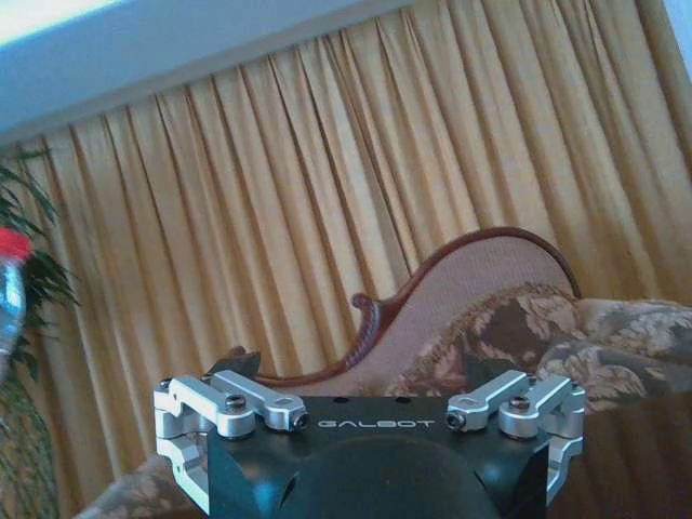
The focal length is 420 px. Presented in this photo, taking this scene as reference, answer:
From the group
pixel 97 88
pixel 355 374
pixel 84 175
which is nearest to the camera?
pixel 355 374

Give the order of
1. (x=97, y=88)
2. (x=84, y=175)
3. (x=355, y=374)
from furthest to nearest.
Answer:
(x=84, y=175) > (x=97, y=88) > (x=355, y=374)

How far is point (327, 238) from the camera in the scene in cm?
225.5

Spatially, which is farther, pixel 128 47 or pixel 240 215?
pixel 240 215

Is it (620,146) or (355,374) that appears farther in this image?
(620,146)

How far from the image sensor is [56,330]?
2.399 meters

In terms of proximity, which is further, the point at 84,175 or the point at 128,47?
the point at 84,175

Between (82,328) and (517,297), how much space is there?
2314mm

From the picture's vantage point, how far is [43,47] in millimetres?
1670

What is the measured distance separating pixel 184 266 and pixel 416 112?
152.3 centimetres

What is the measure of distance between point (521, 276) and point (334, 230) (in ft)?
3.270

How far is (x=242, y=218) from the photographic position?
231.8cm

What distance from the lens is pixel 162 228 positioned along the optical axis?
2.374 metres

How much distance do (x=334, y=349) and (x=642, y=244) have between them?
5.302 ft

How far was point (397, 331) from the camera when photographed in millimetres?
1665

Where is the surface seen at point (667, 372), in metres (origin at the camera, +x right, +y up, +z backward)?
(0.634, -0.214, -0.818)

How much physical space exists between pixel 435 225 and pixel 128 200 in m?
1.727

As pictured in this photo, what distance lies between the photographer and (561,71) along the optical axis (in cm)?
216.3

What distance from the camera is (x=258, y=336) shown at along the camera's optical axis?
90.53 inches

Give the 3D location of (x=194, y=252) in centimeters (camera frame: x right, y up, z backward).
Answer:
(-82.2, 5.7, -235.3)

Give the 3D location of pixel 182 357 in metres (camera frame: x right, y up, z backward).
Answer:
(-0.893, -0.531, -2.363)

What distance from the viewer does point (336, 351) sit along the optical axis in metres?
2.248

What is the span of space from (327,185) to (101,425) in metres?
1.852
